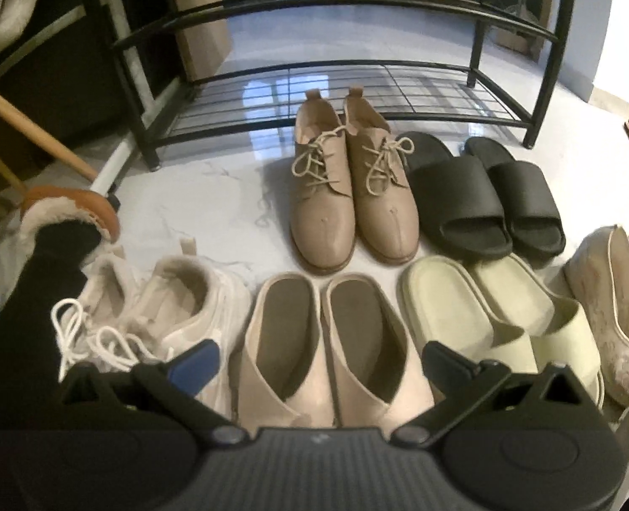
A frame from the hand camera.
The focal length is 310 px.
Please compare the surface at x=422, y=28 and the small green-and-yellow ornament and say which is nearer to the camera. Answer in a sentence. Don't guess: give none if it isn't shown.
none
the black rack at x=342, y=73 further than 180 centimetres from cam
(yes/no)
Don't guess: give none if it isn't shown.
No
At what distance from the camera does the pale green slides appear (centimeters)? Roughly is fine. Answer in a sentence. Don't guess: give none if it isn't shown.
From the viewpoint of this photo, the pale green slides are 30 centimetres away.
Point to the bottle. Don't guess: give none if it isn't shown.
none
